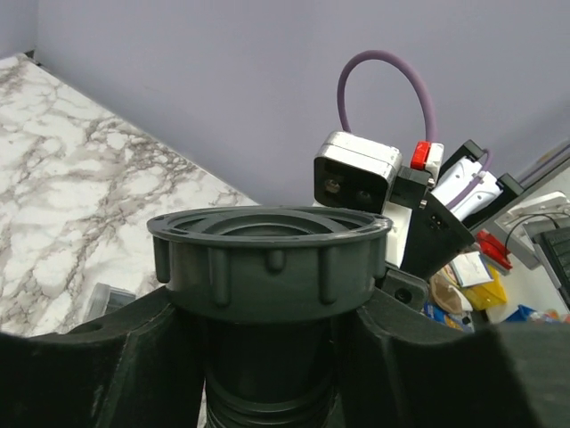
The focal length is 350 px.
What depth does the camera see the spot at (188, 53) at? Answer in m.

0.720 m

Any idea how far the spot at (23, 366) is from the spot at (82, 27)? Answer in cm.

90.8 cm

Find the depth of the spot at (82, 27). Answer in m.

0.733 m

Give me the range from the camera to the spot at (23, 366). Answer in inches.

1.5 in

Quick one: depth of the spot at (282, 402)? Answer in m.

0.098 m

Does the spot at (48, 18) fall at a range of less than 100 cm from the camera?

Yes

